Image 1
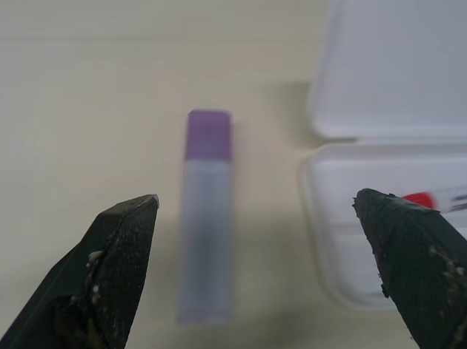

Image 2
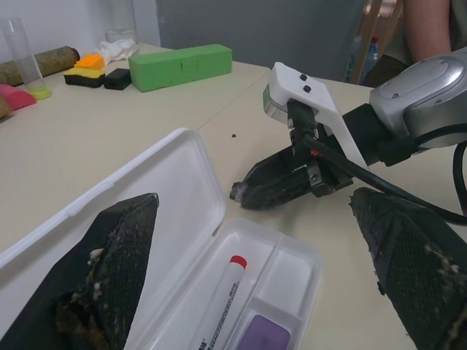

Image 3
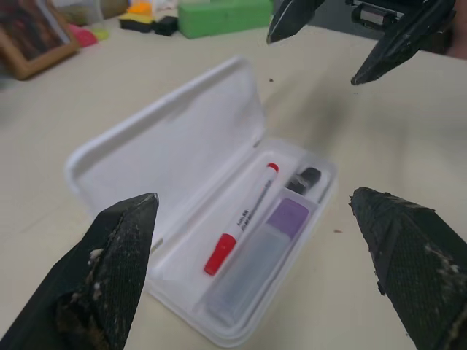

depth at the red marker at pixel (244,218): 9.8 inches
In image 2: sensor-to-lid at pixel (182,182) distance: 8.6 inches
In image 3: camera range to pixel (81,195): 6.9 inches
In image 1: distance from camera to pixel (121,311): 2.7 inches
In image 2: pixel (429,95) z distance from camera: 7.7 inches
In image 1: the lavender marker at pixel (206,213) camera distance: 6.2 inches
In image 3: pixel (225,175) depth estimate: 10.9 inches
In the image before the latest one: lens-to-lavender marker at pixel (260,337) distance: 7.0 inches
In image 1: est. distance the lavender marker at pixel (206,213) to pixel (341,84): 4.1 inches
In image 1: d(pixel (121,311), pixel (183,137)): 5.4 inches
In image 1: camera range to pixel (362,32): 5.9 inches
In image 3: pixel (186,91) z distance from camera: 8.7 inches
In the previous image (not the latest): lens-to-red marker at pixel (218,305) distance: 8.0 inches
